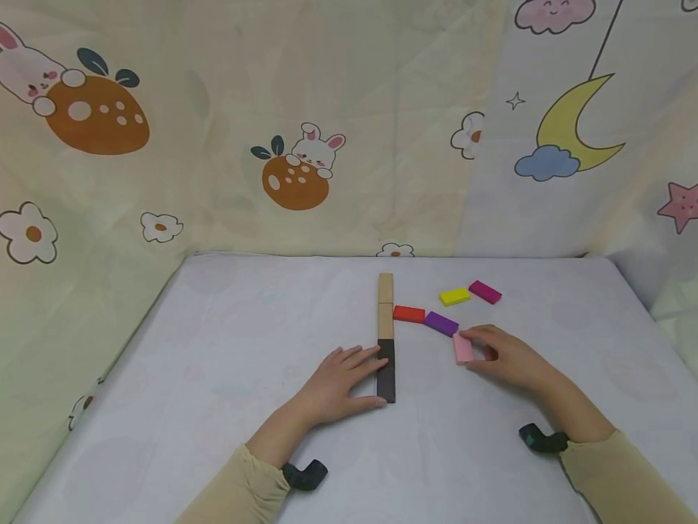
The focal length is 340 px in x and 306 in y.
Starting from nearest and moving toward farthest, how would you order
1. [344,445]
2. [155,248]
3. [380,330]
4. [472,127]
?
[344,445] < [472,127] < [380,330] < [155,248]

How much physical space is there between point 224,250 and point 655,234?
929 millimetres

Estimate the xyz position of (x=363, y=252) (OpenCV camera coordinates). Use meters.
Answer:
(0.035, -0.023, 0.795)

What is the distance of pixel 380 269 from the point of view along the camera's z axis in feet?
2.488

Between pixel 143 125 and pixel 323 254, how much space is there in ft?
1.397

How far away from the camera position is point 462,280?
71.3 cm

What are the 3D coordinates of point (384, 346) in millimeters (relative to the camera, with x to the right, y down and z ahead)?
(66, 172, 617)

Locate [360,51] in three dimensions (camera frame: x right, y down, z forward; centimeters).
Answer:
(1.7, -33.2, 48.1)

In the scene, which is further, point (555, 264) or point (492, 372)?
point (555, 264)

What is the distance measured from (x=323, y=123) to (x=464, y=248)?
0.445 metres

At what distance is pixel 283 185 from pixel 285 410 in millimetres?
432

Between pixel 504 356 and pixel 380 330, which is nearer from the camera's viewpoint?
pixel 504 356

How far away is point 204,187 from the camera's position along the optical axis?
692 millimetres

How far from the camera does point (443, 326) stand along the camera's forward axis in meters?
0.632

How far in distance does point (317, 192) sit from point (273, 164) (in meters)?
0.096

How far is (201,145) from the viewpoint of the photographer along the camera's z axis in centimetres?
62.1

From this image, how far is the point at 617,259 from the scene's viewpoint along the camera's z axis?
0.728m

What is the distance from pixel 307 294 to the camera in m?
0.727

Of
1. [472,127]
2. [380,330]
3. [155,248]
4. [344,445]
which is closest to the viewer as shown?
[344,445]

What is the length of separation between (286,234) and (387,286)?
25.6 centimetres

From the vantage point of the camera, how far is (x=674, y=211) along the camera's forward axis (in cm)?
59.2

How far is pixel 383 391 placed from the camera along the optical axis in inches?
21.58
